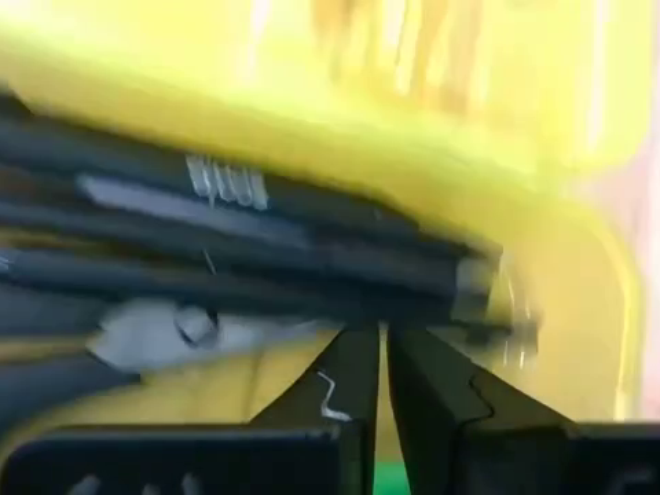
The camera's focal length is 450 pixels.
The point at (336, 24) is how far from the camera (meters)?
0.138 m

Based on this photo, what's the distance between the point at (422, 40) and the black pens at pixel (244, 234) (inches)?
3.4 in

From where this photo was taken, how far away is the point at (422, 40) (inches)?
5.7 in

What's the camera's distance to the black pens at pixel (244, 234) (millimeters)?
116 mm

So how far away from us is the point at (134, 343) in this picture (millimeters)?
111 mm

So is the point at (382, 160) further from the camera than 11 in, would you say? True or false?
false

